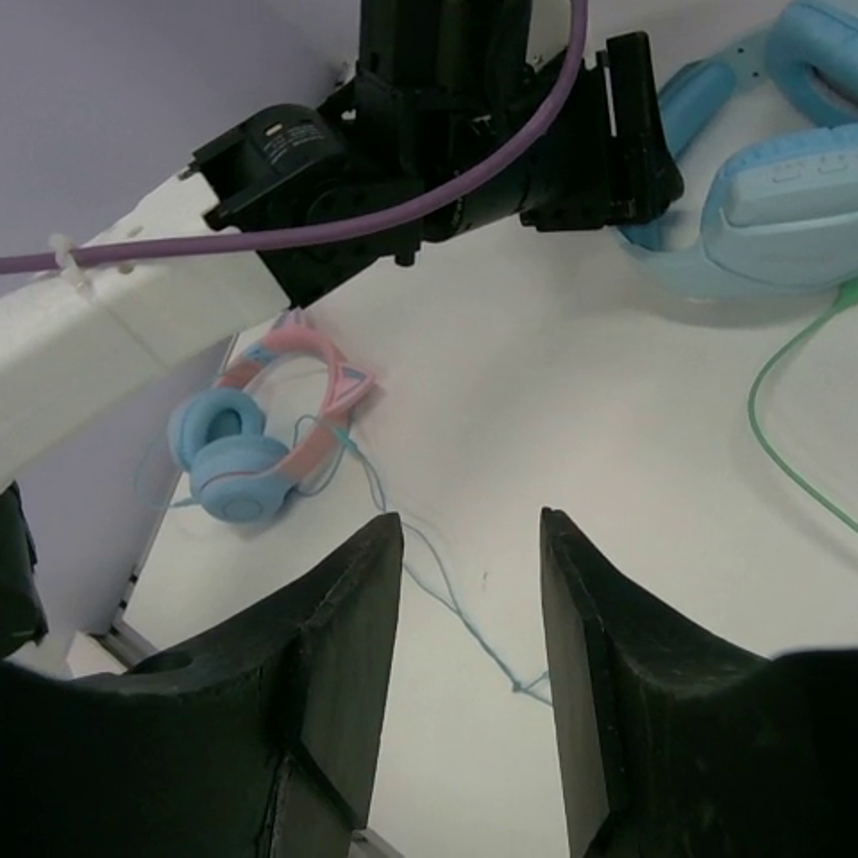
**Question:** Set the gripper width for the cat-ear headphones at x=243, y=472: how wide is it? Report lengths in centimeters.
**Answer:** 17.5 cm or so.

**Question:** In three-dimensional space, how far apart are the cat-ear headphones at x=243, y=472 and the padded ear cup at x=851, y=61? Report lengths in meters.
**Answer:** 0.505 m or so.

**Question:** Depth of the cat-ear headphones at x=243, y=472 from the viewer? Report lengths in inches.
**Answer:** Roughly 23.1 in.

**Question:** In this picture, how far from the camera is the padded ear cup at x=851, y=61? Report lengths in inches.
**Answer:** Maybe 14.0 in.

